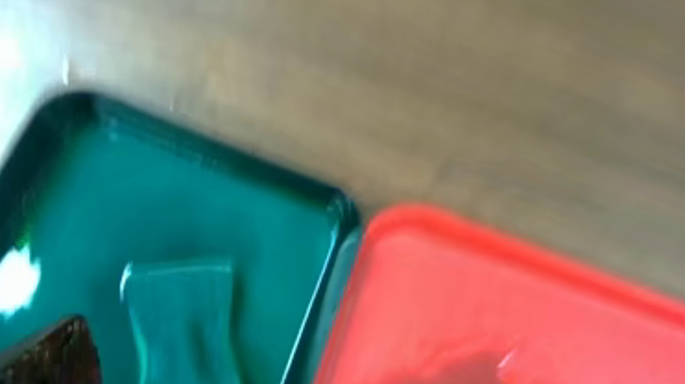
<question>What's the spacing between the jaw tips and the dark green tray at [117, 191]? Measure in cm. Number only.</question>
<answer>29.4</answer>
